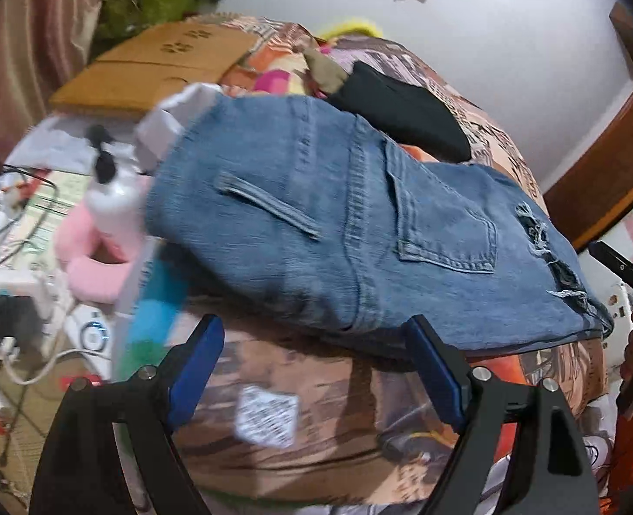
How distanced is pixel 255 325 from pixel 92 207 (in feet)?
0.742

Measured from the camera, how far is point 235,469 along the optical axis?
8.8 centimetres

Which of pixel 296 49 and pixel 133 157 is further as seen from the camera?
pixel 296 49

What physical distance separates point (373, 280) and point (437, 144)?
34.2 centimetres

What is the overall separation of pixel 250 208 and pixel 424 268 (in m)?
0.107

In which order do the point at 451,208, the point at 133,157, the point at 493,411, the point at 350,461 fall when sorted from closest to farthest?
the point at 493,411, the point at 350,461, the point at 451,208, the point at 133,157

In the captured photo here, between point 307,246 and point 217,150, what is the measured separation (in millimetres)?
67

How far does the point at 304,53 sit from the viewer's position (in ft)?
1.290

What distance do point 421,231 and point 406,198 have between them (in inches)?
0.99

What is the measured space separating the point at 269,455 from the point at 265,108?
194 mm

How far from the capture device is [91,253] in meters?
0.255

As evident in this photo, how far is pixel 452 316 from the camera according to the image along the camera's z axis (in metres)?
0.143

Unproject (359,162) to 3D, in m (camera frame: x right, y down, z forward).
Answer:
(0.030, -0.065, 0.172)

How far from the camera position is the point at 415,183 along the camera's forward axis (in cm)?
19.5

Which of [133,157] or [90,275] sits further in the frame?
[133,157]

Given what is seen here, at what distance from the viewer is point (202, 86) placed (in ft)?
0.936

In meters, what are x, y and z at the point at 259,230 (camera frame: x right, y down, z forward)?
(-0.025, -0.012, 0.114)

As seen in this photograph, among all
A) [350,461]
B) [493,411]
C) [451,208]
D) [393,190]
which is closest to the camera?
[493,411]

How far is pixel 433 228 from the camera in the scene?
17.6 centimetres

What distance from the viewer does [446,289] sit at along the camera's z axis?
0.502 ft

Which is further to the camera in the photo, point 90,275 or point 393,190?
point 90,275

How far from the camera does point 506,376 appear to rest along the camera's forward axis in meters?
0.137

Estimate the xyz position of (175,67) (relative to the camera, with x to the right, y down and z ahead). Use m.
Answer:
(-0.272, -0.364, 0.364)
